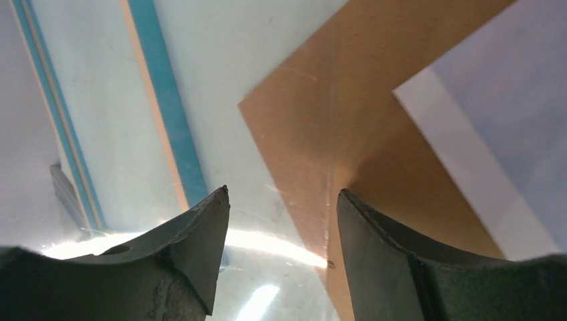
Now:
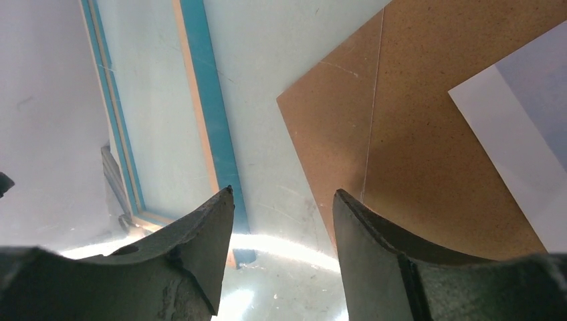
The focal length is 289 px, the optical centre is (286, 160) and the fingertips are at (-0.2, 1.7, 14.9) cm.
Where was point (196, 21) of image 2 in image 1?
[149, 31]
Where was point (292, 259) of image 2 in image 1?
[267, 259]
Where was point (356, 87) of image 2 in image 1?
[313, 90]
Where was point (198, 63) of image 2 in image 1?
[155, 73]
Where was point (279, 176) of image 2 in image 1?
[246, 180]
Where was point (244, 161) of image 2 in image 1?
[209, 168]
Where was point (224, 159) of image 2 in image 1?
[188, 167]
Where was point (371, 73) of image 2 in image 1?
[326, 76]
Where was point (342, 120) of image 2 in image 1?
[304, 121]
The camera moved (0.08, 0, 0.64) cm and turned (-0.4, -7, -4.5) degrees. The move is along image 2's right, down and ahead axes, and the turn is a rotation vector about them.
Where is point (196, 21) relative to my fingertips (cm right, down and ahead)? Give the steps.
Same point in image 1: (149, 31)
Lens distortion: small
Without the rotation = (149, 31) rotated by (0.4, 7, 4.5) degrees = (200, 26)
Shift in y = 26 − 21 = 5 px, too small to triangulate
Estimated depth ≈ 22.4 cm
Right of the camera = (x − centre x) × depth / focal length = (196 − 286) × 22.4 / 289 = -7.0 cm
Down from the camera = (y − centre y) × depth / focal length = (21 − 160) × 22.4 / 289 = -10.8 cm
Offset = (right, down, depth) − fingertips = (-7.0, -10.8, 22.4) − (-0.2, 1.7, 14.9) = (-6.8, -12.5, 7.5) cm
Would the fingertips close on that exact spot? no
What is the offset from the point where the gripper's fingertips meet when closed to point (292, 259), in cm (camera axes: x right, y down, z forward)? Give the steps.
Same point in image 1: (267, 259)
Lens distortion: small
Without the rotation = (267, 259) rotated by (0.4, 7, 4.5) degrees = (295, 256)
Shift in x = 295 − 292 = 3 px, too small to triangulate
Estimated depth ≈ 20.9 cm
Right of the camera = (x − centre x) × depth / focal length = (292 − 286) × 20.9 / 289 = 0.4 cm
Down from the camera = (y − centre y) × depth / focal length = (259 − 160) × 20.9 / 289 = 7.2 cm
Offset = (right, down, depth) − fingertips = (0.4, 7.2, 20.9) − (-0.2, 1.7, 14.9) = (0.6, 5.5, 6.0) cm
Would the fingertips close on that exact spot? no
